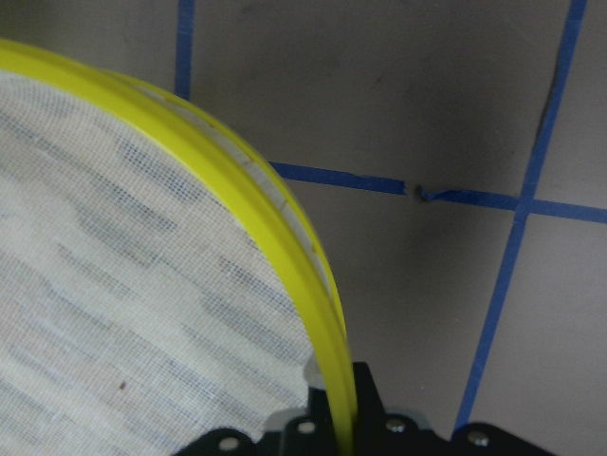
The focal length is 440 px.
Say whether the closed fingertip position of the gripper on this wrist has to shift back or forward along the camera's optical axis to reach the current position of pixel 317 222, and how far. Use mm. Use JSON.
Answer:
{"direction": "forward", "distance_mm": 146}

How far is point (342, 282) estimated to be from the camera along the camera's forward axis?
319 mm

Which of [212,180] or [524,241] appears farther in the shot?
[524,241]

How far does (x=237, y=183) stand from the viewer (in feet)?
0.357

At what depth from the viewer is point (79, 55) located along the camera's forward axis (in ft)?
0.906

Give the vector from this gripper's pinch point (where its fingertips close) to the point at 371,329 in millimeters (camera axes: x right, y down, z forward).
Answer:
(36, 18, 170)

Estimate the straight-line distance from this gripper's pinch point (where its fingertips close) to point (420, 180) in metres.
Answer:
0.177

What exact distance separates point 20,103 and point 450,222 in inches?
10.15

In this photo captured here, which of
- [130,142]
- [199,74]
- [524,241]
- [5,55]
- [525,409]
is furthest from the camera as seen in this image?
[525,409]

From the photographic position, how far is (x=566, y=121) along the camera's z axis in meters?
0.286

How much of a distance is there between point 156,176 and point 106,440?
98mm

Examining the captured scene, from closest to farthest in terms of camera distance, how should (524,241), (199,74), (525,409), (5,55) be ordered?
(5,55) → (199,74) → (524,241) → (525,409)

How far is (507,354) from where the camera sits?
13.17 inches

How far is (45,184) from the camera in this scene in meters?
0.139

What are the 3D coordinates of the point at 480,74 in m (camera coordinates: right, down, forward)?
(0.109, -0.096, 0.278)

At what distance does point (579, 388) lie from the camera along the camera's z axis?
0.342m

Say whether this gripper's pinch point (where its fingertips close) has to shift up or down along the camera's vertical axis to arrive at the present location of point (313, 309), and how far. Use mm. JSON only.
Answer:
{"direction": "up", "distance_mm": 39}

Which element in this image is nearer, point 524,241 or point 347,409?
point 347,409

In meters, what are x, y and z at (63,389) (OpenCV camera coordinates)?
(-0.087, 0.058, 0.153)

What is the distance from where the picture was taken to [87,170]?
0.445ft

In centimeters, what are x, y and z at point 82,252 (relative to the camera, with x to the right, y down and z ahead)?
(-7.5, 0.9, 14.4)

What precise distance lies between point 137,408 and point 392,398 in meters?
0.242

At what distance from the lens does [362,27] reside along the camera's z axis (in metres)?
0.271

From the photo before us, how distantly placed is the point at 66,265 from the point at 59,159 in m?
0.035

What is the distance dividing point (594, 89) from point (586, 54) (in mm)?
23

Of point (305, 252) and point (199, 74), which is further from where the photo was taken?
point (199, 74)

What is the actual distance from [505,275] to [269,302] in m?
0.234
